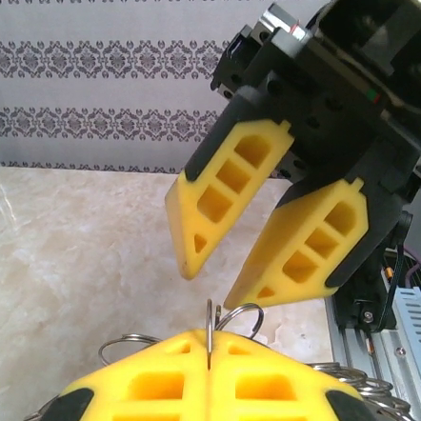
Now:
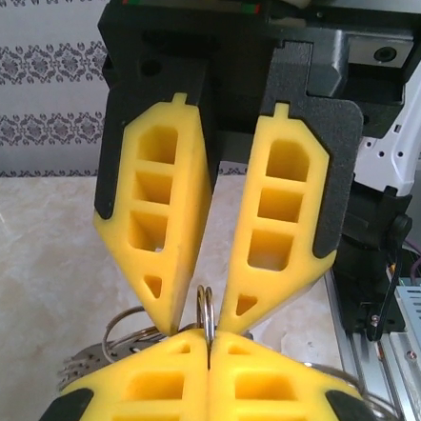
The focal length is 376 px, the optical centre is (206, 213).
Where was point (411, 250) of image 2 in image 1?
[407, 256]
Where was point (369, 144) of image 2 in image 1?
hidden
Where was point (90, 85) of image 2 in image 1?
[106, 82]
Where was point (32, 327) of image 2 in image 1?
[36, 305]
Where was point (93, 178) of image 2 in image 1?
[103, 172]
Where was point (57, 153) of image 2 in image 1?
[69, 147]
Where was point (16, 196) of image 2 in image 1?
[27, 185]
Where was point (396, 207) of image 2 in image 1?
moved
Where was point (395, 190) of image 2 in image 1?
moved
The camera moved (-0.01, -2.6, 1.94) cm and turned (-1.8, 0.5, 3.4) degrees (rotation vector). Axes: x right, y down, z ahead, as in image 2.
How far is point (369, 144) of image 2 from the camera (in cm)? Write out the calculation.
Match in image 1: hidden, so can't triangulate
Estimated depth ≈ 40.5 cm
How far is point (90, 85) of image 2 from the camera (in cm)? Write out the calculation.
Match in image 1: (106, 82)
Lens distortion: small
Without the rotation = (106, 82) rotated by (1.8, -0.5, -3.4) degrees = (93, 75)
Parallax in y = 75 − 85 = -10 px
Pixels from centre = 75 − 213 = -138 px
Depth = (focal length × move down − pixels from centre × move ahead) ÷ parallax = (376 × (-2.6) − (-138) × 1.94) ÷ (-10) = (-977.6 − (-267.72)) ÷ (-10) = -709.88 ÷ (-10) = 71.0 cm
